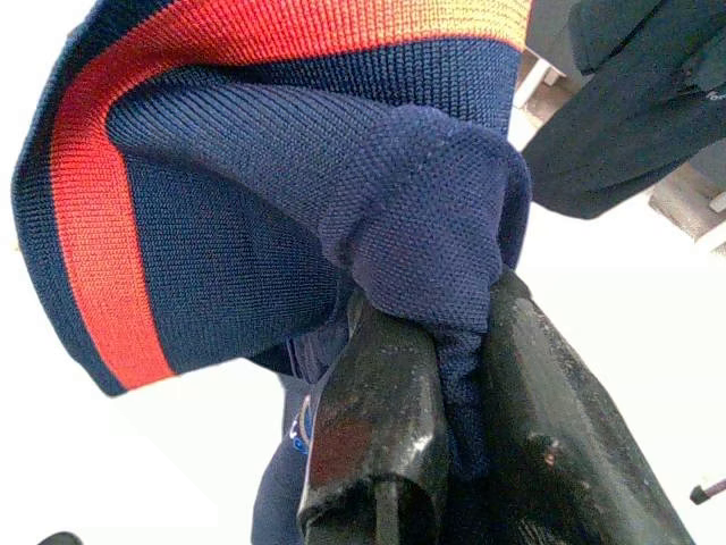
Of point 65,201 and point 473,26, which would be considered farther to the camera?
point 65,201

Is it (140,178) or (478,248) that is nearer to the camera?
(478,248)

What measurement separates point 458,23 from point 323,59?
22 millimetres

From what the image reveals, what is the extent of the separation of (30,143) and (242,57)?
2.04 inches

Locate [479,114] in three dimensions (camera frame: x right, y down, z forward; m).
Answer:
(0.020, -0.026, 0.078)

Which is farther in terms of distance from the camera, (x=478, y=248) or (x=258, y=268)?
(x=258, y=268)

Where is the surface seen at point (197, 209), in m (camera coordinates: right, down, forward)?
(-0.039, -0.014, 0.109)

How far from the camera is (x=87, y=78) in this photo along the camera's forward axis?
84 millimetres

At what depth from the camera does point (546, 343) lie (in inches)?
2.48

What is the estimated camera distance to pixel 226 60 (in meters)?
0.08

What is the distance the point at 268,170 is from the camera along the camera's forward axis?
76mm

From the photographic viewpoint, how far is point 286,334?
0.415 ft

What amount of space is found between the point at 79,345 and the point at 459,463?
99 millimetres

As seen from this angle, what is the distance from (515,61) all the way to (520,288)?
0.04 meters

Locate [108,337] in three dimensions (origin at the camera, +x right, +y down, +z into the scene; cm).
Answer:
(-6.4, 1.7, 11.5)

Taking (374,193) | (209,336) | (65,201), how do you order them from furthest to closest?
(209,336), (65,201), (374,193)

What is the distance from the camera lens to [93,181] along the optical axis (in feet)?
0.33

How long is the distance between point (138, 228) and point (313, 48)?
62mm

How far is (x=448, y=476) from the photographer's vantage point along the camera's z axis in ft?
0.21

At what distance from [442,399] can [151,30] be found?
74mm

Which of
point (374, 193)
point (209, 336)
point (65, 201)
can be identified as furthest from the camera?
point (209, 336)

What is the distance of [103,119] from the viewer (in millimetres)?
94

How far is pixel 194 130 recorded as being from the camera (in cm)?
8.3
